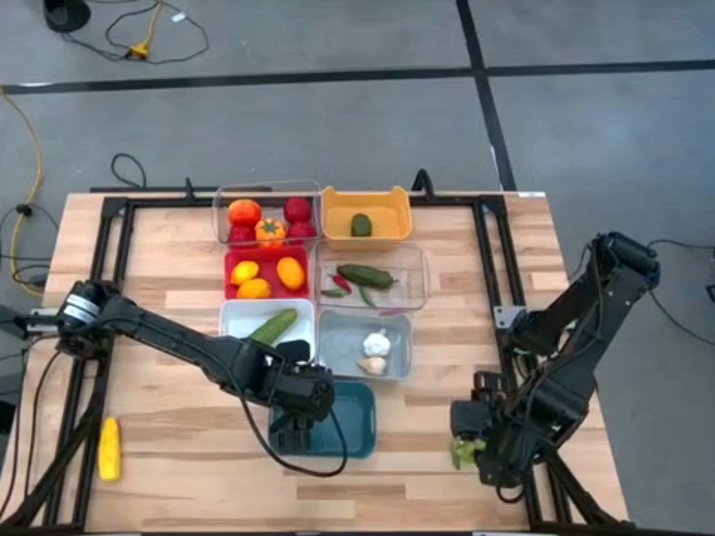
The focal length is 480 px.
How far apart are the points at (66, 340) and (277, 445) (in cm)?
44.1
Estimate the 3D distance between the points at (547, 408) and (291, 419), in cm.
37.8
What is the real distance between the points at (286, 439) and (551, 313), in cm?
51.4
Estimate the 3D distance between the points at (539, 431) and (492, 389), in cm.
15.8
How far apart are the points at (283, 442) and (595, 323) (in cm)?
48.3
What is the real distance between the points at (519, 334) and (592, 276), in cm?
20.5
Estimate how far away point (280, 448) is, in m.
0.758
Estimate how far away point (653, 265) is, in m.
0.684
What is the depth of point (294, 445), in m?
0.750
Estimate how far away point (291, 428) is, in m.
0.771
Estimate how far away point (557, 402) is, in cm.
60.0
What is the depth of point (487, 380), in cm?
78.9
